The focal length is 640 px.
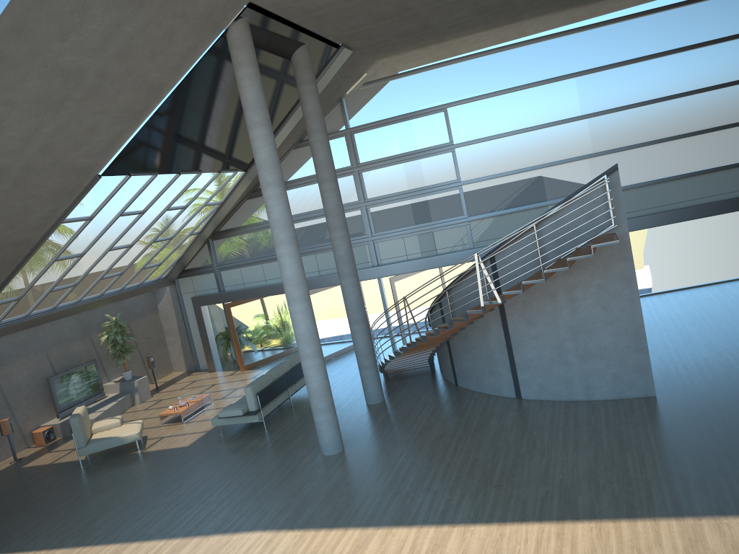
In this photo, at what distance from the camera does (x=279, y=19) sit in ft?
34.3

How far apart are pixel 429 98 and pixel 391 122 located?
105cm

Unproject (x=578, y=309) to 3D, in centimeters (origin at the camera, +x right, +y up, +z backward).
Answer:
(330, -51, -1011)

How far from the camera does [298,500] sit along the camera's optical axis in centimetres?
891

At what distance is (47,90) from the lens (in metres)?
8.09

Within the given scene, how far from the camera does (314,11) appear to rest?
10.6m

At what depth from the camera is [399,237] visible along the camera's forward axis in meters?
16.0

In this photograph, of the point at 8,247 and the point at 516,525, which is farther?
the point at 8,247

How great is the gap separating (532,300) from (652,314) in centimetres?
581

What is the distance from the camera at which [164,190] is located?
13055 mm

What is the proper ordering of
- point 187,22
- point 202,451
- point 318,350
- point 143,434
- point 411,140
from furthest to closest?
point 411,140 → point 143,434 → point 202,451 → point 318,350 → point 187,22

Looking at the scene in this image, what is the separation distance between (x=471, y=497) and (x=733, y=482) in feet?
9.59

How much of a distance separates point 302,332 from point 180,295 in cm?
1023

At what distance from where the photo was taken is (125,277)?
1612cm

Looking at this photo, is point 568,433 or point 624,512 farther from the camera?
point 568,433

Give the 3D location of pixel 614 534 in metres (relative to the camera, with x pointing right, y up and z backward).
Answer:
(2.50, -2.64, -6.54)

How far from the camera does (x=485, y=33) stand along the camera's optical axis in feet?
48.6

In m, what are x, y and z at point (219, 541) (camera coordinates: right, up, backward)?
(-1.92, -3.39, -8.21)

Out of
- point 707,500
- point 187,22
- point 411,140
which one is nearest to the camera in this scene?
point 707,500

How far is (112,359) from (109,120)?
9.10 m

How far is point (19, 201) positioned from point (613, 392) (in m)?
9.71

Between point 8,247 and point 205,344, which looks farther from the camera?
point 205,344

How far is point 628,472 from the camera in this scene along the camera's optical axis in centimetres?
775
